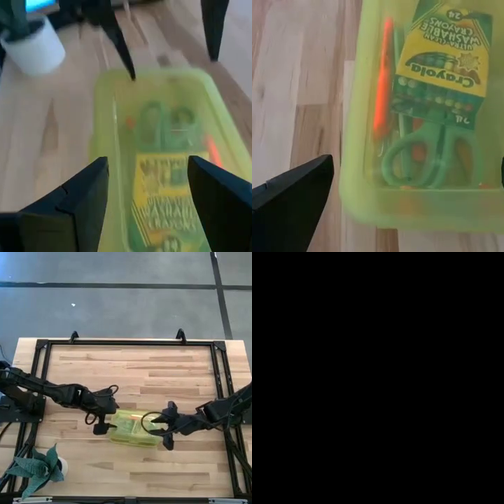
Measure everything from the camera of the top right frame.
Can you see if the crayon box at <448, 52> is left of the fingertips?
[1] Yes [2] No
2
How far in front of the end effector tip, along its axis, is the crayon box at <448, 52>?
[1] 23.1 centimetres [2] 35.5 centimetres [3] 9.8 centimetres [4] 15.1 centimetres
3
